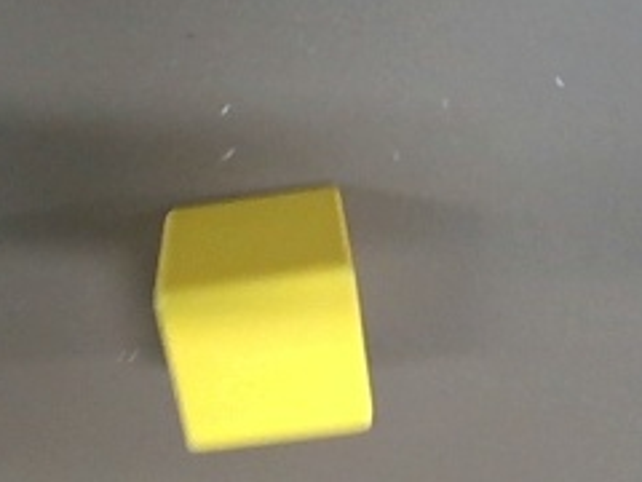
**Question:** the yellow block how wide
Tell me briefly.
**Answer:** The yellow block: about 5.1 cm.

